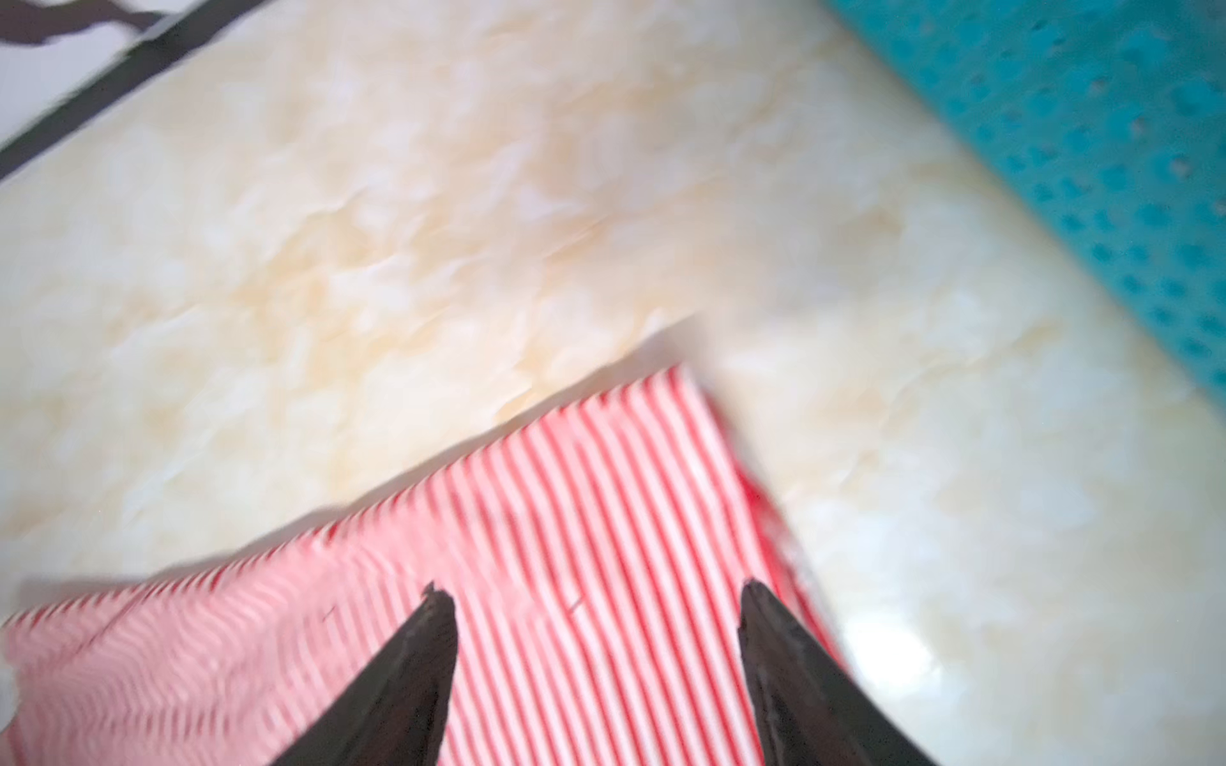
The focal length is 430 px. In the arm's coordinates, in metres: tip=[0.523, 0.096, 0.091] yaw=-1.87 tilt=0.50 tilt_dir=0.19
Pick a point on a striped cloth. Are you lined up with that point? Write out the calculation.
Striped cloth: at (589, 538)
Spot straight below the gripper: (639, 498)
Gap right in the picture ~ -0.020 m
Gap up in the picture ~ -0.017 m
Picture right, in the arm's axes = (cos(yaw), sin(yaw)) = (cos(-1.87), sin(-1.87)) = (-0.295, -0.956)
Picture up, in the arm's axes = (-sin(yaw), cos(yaw)) = (0.956, -0.295)
Move = gap right * picture right + gap up * picture up = -0.020 * (-0.295, -0.956) + (-0.017) * (0.956, -0.295) = (-0.010, 0.024) m
Target = tip + move = (0.523, 0.096) + (-0.010, 0.024) = (0.513, 0.120) m
Length of the move = sqrt((-0.010)**2 + 0.024**2) = 0.026 m
Lined up (within 0.02 m)? 0.026 >= 0.02, so no
